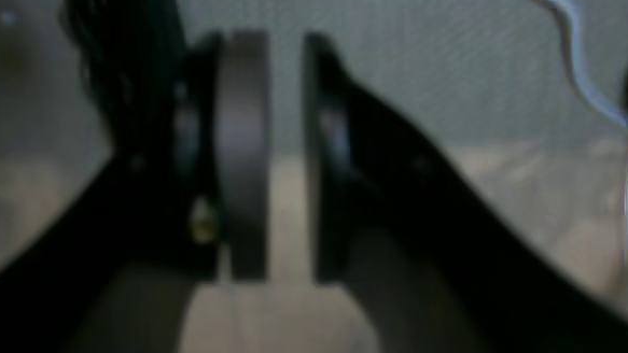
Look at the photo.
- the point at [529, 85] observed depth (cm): 66.1
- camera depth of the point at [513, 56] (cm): 64.4
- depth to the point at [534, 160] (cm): 70.6
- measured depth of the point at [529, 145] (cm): 69.7
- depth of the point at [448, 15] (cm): 62.3
